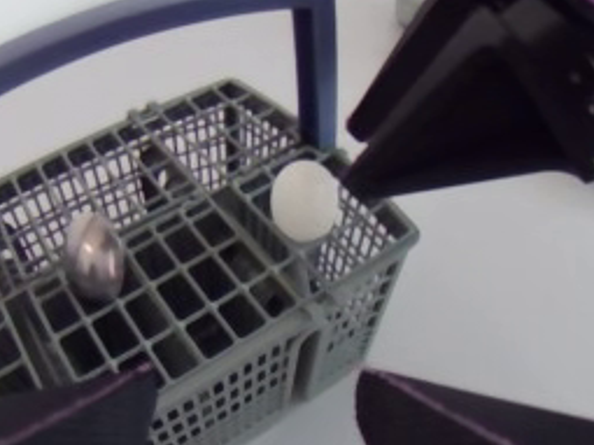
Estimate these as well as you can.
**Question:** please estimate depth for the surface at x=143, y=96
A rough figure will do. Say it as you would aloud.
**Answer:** forty-eight centimetres

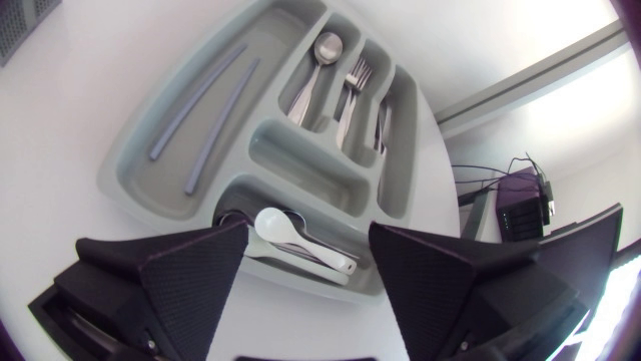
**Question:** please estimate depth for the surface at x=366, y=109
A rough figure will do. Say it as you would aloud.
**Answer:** thirty centimetres

